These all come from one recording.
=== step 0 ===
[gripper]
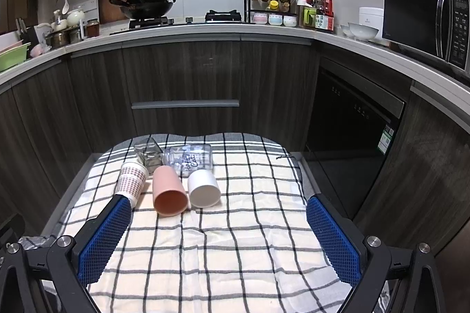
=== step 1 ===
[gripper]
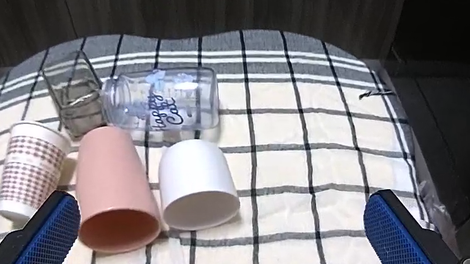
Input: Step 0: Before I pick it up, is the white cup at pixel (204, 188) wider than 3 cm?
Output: yes
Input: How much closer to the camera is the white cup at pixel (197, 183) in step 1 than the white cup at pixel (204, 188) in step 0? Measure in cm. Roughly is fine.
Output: 15 cm
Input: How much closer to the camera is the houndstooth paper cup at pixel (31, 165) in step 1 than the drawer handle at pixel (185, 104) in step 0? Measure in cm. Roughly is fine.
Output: 81 cm
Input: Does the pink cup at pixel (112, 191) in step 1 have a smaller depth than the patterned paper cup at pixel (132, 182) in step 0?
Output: yes
